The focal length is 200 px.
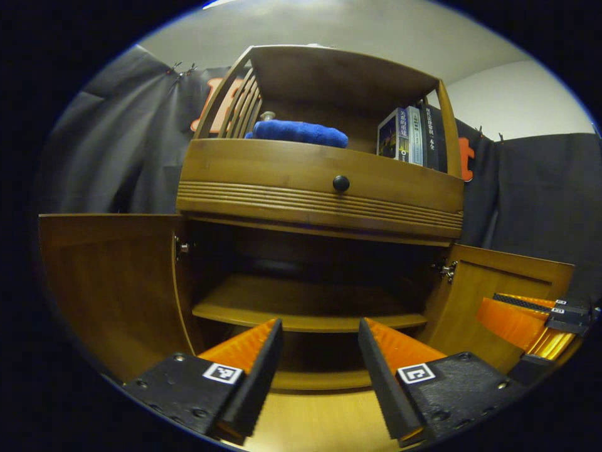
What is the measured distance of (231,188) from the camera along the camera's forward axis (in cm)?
30.0

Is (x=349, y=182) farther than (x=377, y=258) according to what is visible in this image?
No

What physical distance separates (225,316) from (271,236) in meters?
0.351

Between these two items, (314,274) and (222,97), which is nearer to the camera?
(222,97)

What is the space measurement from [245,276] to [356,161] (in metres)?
0.499

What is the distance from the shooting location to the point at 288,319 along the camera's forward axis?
364 mm

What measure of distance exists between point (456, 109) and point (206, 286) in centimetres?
146.5

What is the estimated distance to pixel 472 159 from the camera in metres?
0.615

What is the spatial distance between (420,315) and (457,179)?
14.18 inches

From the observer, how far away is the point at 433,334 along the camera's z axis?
0.298 meters

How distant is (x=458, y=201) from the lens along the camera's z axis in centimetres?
30.2

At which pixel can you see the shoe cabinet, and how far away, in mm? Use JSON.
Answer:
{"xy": [323, 182], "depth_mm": 302}

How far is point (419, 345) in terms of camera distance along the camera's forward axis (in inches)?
3.28

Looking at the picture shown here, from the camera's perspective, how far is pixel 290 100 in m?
0.649

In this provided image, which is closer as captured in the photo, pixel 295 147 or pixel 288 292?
pixel 295 147

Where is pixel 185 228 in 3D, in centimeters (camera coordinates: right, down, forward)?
(-22.3, 0.4, 34.0)

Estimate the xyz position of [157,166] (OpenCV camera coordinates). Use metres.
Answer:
(-0.540, -0.249, 0.575)

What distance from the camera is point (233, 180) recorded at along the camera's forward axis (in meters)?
0.300
